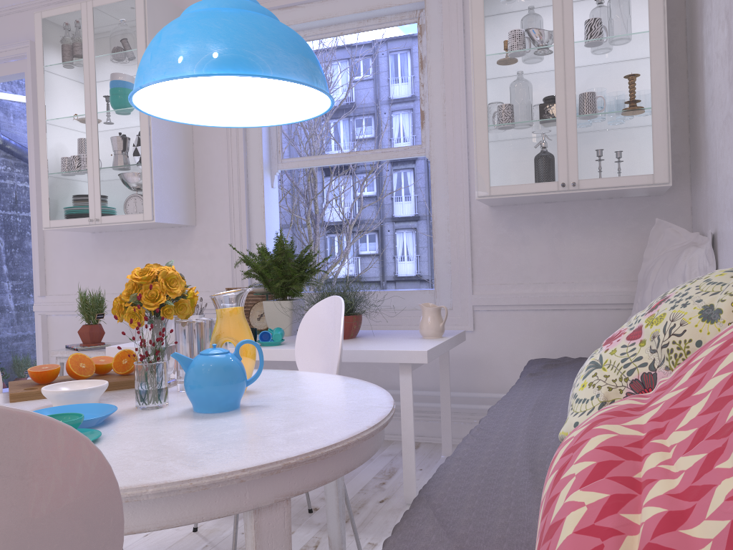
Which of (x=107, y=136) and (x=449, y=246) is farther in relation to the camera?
(x=107, y=136)

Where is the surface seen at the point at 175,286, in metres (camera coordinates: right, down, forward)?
(-0.51, 0.03, 1.68)

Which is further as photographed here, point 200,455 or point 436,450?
point 436,450

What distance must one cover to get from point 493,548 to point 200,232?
3.22 meters

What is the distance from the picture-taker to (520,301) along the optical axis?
10.6ft

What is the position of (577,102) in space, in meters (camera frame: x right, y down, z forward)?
(0.92, -0.75, 2.77)

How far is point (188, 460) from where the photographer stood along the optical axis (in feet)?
3.44

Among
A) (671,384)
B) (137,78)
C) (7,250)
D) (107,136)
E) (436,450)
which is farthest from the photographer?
(7,250)

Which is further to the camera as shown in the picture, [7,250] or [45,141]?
[7,250]

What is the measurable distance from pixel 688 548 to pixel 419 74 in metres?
3.29

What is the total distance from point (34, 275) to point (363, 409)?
384 cm

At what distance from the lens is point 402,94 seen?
11.8 ft

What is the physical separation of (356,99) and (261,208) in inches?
33.5

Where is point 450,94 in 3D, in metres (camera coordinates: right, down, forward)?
(0.44, -0.96, 3.36)

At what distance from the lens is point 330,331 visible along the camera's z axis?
2.26 meters

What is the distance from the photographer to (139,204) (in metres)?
3.57

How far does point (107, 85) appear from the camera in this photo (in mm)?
3629

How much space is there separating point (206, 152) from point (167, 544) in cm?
239

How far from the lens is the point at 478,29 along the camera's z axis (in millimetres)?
2905

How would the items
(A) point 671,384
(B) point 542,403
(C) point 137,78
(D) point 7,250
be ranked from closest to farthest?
(A) point 671,384 → (C) point 137,78 → (B) point 542,403 → (D) point 7,250

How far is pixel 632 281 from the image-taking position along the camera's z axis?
3.07 metres

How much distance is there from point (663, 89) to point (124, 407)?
2.40 metres

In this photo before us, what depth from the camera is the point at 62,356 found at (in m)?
3.55
